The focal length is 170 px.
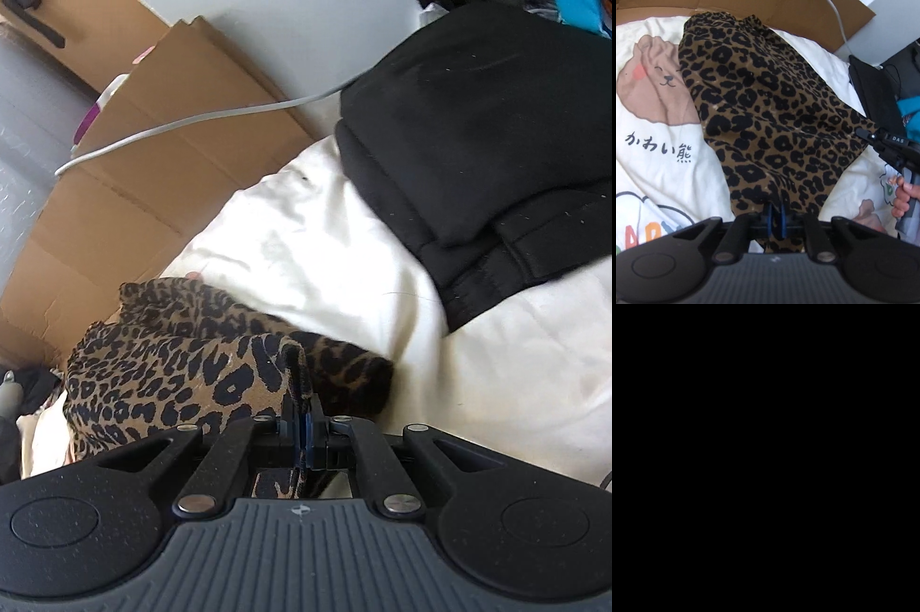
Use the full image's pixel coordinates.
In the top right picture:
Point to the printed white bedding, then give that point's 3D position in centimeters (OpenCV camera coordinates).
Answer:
[660, 152], at (-13.3, -0.1, 17.9)

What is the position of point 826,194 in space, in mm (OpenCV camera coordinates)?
(91, 65, 242)

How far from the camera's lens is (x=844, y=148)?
0.282 meters

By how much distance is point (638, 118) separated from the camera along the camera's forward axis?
17.3cm

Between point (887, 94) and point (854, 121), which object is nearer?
point (854, 121)

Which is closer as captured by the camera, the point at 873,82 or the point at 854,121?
the point at 854,121

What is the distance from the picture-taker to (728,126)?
0.204 m

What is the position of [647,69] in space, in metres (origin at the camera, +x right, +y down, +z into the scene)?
(-0.189, -0.132, 0.191)

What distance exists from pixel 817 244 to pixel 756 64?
0.244m

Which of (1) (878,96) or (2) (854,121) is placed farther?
(1) (878,96)

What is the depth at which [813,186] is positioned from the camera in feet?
0.791

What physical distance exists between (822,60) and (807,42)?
0.219 ft

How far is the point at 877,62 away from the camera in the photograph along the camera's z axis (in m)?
0.458

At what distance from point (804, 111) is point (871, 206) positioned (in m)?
0.236

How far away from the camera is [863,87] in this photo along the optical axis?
0.397 metres

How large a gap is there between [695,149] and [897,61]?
927 mm

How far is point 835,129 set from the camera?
29.4cm

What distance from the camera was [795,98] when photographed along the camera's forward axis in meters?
0.259
